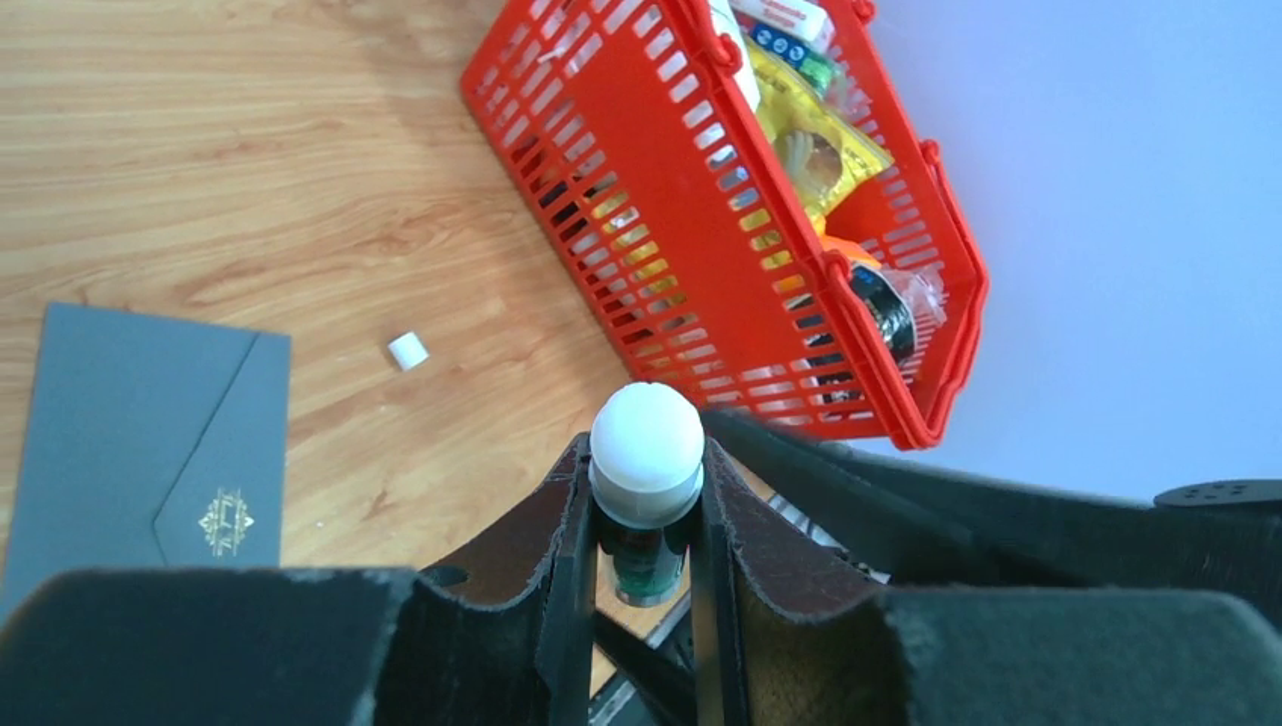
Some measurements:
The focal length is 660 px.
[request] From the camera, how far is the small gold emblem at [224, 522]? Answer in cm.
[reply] About 34.7 cm
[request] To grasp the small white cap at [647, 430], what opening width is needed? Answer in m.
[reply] About 0.017 m
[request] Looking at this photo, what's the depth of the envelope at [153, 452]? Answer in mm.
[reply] About 333 mm
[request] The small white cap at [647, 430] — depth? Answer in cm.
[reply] About 9.7 cm
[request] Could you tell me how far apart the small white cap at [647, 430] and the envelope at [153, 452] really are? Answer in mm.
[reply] About 351 mm
